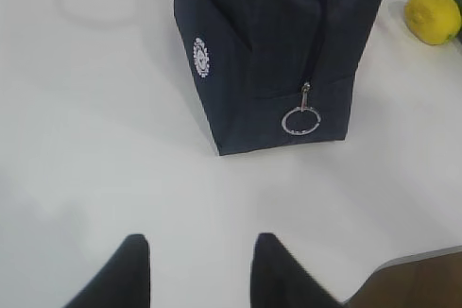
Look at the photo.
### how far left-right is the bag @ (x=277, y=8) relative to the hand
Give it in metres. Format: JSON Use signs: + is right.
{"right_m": 0.052}

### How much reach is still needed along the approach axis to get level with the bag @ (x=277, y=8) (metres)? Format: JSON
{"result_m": 0.216}

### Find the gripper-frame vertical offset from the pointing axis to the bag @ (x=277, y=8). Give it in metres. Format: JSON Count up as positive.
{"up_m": 0.046}

